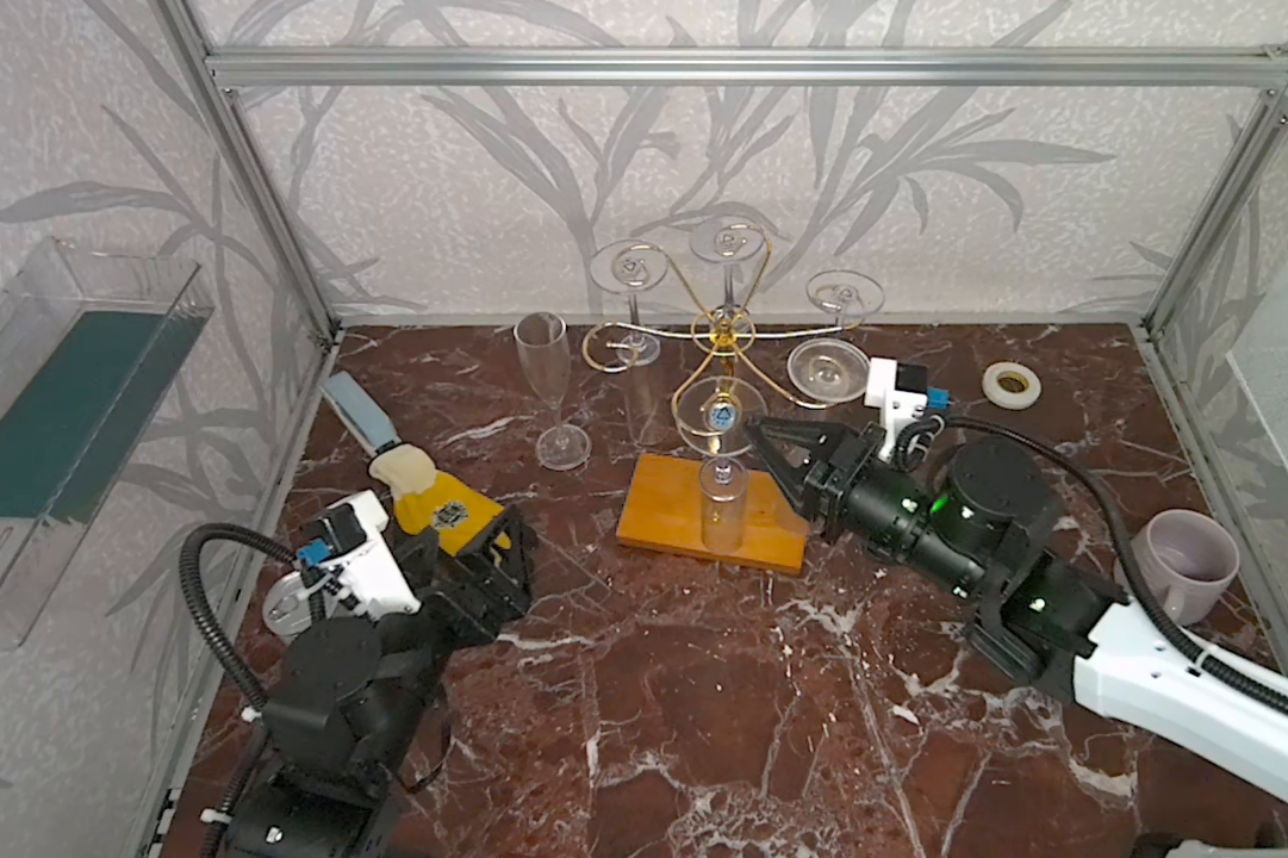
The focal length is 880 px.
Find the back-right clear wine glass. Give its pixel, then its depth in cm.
(845, 297), 80.0 cm
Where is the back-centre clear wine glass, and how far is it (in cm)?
(721, 242), 83.0 cm
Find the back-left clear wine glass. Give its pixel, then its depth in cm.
(626, 273), 79.6 cm
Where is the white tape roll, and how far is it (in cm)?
(1007, 385), 116.2 cm
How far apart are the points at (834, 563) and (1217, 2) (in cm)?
73.1
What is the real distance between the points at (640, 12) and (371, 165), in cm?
39.0
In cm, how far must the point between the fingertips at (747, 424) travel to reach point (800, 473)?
6.9
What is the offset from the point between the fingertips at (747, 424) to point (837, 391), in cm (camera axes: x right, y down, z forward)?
7.5, -2.6, 3.7
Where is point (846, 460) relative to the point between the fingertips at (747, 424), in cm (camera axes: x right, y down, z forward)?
6.5, 2.3, -7.5
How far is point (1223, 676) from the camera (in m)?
0.495
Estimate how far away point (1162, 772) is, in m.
0.856
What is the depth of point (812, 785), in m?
0.841
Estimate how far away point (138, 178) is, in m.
0.890
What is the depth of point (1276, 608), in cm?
101.1
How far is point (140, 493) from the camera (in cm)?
89.2
